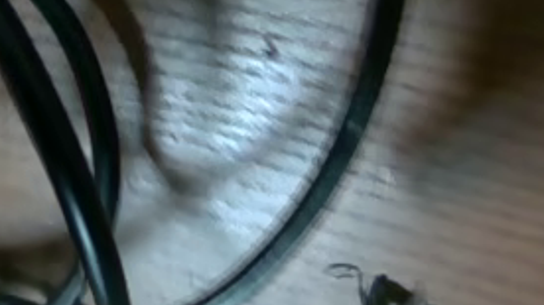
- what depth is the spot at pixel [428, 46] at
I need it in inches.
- about 4.0 inches
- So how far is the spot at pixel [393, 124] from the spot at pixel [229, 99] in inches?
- about 1.1 inches
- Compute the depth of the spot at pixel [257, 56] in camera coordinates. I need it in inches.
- about 4.1 inches
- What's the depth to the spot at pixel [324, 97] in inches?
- about 4.3 inches
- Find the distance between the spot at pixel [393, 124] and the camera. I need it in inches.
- about 4.3 inches
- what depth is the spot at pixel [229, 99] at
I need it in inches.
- about 4.3 inches
